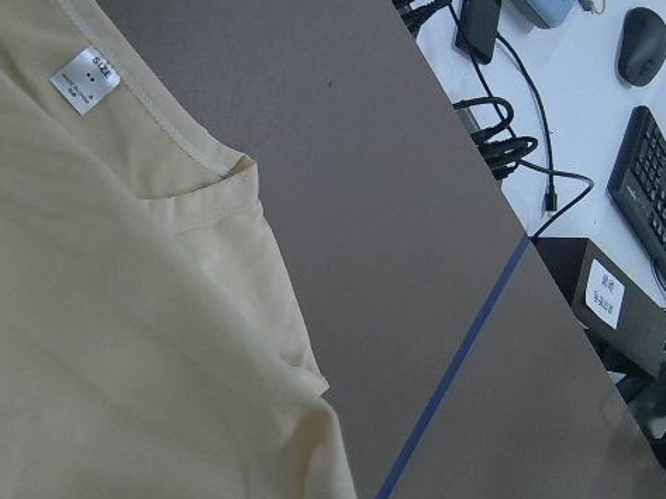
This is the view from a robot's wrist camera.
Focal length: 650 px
So how much further back is the surface at (349, 256) than the surface at (38, 231), then? (Unit: centimetres) Use a full sentence.
The depth of the surface at (349, 256) exceeds that of the surface at (38, 231) by 17 cm.

20 cm: is the surface at (190, 225) farther than that from the camera? (Y/N)
Y

Looking at this photo, what's the depth of the surface at (549, 138)? (Unit: centimetres) Use a full sentence.
The depth at the surface at (549, 138) is 74 cm.

Tell me if the surface at (432, 49) is beyond 30 cm from the camera. (Y/N)
Y

What depth does the camera see the surface at (469, 391) at? (Unit: centimetres) Use a full sentence.
From the viewpoint of this photo, the surface at (469, 391) is 49 cm away.

Estimate the distance from the camera to the surface at (135, 391). (Unit: centimetres) Use a full sentence.
The surface at (135, 391) is at a depth of 24 cm.

